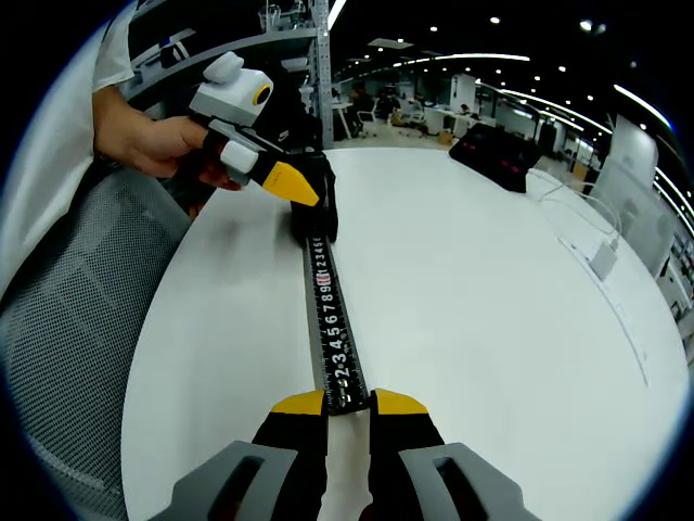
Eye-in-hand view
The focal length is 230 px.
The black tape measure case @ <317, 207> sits 209 millimeters from the camera.
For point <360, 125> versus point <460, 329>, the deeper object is point <360, 125>.
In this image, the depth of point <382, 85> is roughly 3784 millimeters.
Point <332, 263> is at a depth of 188 millimeters.
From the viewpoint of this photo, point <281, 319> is 171 millimeters away.
